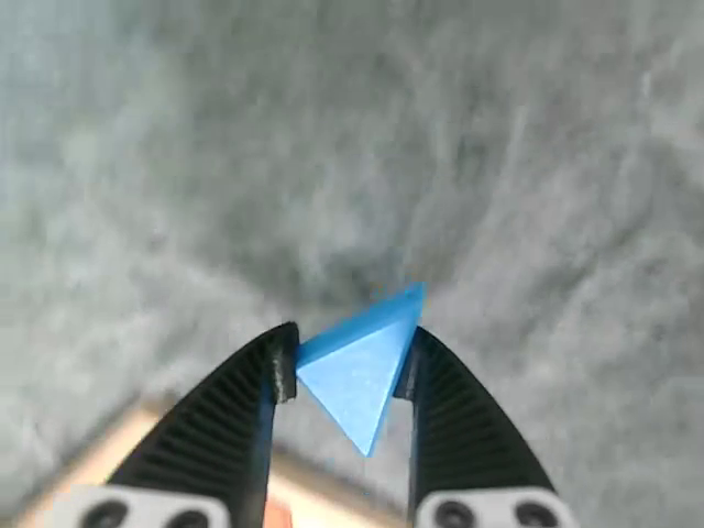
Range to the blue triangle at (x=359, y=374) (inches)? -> 4.5 in
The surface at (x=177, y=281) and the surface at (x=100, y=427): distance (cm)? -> 6.6 cm
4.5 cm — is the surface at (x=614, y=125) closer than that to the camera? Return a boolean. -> False
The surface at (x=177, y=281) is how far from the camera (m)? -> 0.128 m
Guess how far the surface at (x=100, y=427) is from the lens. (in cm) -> 15.9 cm
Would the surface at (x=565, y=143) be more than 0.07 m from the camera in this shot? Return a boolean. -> True
